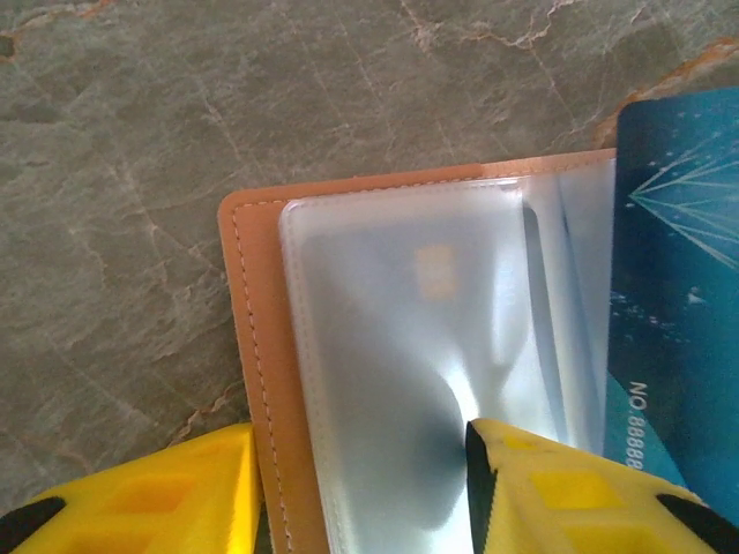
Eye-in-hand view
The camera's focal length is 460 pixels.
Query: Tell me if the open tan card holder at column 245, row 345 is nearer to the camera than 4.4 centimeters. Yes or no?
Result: No.
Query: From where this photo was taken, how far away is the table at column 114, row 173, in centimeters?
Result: 9.0 centimeters.
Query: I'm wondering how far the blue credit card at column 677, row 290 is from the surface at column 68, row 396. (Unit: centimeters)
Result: 11.8 centimeters.
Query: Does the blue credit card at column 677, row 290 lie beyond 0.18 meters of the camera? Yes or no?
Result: No.
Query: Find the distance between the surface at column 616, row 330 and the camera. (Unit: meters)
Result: 0.091 meters.
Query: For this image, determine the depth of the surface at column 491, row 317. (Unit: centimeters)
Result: 9.5 centimeters.
